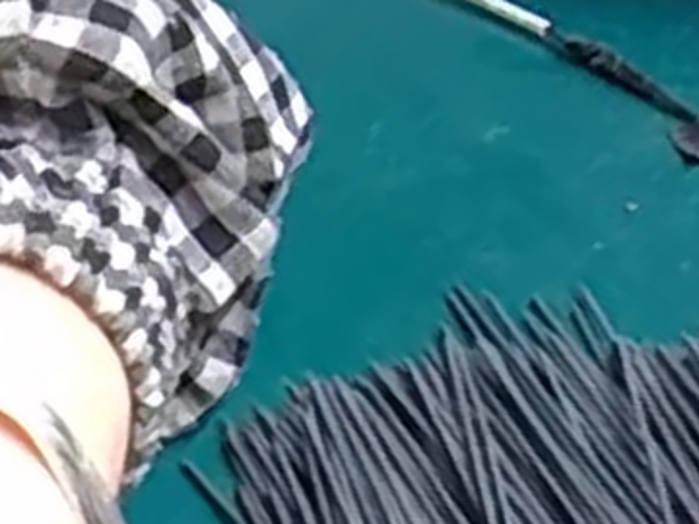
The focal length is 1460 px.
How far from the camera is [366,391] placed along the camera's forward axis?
27.4 centimetres

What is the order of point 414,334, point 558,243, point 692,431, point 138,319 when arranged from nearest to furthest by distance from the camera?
point 138,319 → point 692,431 → point 414,334 → point 558,243

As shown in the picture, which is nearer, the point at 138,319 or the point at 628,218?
the point at 138,319

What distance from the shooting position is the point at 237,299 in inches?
10.09

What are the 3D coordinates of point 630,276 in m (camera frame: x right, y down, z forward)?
(0.060, 0.003, 0.314)

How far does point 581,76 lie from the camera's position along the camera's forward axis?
1.311 feet

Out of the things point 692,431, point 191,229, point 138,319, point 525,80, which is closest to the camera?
point 138,319

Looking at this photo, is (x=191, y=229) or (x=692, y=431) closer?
(x=191, y=229)

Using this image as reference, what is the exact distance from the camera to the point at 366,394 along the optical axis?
0.890 feet

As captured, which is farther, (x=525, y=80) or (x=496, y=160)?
(x=525, y=80)

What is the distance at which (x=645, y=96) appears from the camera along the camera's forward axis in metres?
0.390

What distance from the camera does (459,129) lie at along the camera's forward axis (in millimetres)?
370

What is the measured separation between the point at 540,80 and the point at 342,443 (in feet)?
0.548

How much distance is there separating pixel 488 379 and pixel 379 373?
0.070 ft

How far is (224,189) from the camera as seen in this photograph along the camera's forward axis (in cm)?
24.1

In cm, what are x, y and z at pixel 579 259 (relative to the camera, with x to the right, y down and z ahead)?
(5.0, -0.1, 32.1)

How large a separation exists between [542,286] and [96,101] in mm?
117

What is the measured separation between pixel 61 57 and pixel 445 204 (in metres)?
0.136

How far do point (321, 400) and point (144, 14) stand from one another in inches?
3.11

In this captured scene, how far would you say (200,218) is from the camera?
243mm

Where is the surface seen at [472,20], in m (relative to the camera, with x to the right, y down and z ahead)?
(0.036, -0.071, 0.426)

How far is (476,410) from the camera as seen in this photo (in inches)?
10.89

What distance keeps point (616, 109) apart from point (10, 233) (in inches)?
8.50
